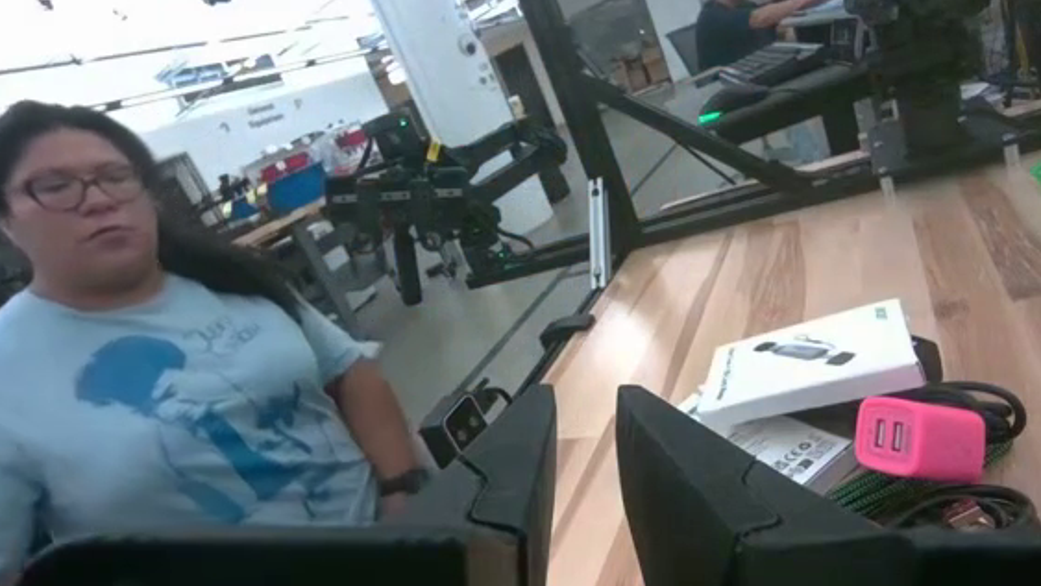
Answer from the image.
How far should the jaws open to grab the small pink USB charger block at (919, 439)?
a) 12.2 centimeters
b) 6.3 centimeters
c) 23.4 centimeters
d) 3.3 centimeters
d) 3.3 centimeters
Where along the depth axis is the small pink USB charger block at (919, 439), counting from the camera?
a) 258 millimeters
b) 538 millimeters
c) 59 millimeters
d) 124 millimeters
a) 258 millimeters
